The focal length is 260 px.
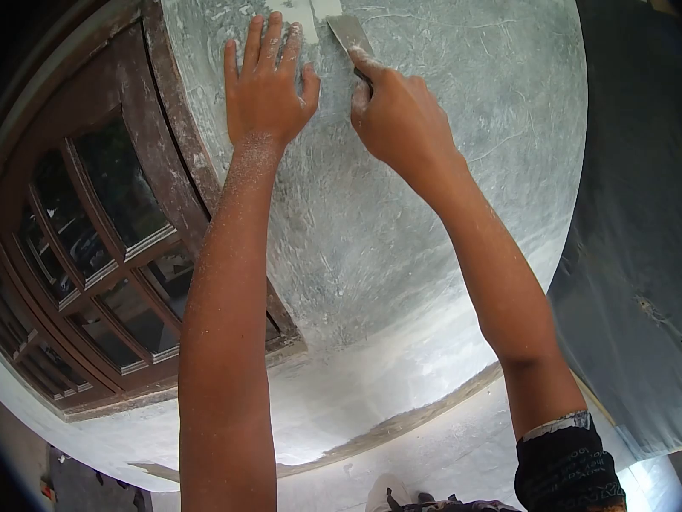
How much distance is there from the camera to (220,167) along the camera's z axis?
0.918 feet

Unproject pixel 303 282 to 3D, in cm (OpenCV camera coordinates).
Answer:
(-5.9, 4.1, 41.3)

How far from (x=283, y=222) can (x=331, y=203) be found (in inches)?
2.77

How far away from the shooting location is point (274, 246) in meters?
0.364

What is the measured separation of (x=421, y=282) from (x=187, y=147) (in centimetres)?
46.9

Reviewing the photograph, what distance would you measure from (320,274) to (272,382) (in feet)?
1.004

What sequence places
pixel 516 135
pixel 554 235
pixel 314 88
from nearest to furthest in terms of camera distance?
1. pixel 314 88
2. pixel 516 135
3. pixel 554 235

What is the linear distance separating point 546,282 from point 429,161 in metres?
0.953

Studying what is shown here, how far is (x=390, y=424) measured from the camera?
1.019m

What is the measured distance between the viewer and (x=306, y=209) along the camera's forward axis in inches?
13.80

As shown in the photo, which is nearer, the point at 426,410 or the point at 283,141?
the point at 283,141

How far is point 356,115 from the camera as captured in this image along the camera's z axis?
0.665ft

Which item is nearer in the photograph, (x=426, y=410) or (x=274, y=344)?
(x=274, y=344)

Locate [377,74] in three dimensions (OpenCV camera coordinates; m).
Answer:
(0.028, -0.156, 0.183)

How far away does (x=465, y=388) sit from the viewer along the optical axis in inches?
44.25

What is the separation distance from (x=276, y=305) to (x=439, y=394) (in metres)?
0.935

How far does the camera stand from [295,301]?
43.0cm

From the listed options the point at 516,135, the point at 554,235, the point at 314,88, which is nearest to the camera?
the point at 314,88

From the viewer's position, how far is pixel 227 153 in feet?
0.900

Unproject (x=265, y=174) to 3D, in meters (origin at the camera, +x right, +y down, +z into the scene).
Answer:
(-0.072, -0.077, 0.232)

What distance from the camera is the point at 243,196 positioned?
0.212 m

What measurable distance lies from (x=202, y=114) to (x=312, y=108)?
0.423 feet

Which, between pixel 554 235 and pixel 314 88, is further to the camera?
pixel 554 235
